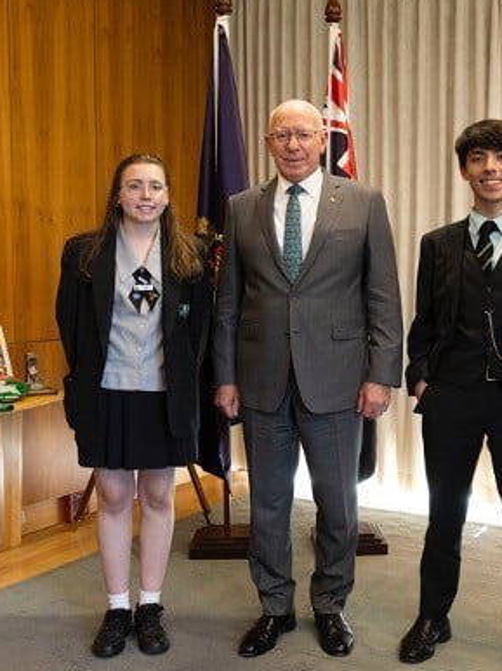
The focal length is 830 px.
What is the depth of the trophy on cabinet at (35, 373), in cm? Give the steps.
Opposite edges: (25, 353), (50, 394)
Physical size ≈ 20.7 cm
Size in pixels = √((50 - 25)² + (394 - 353)²) = 48 px
Depth = focal length × physical size / size in pixels = 830 × 20.7 / 48 = 357.9 cm
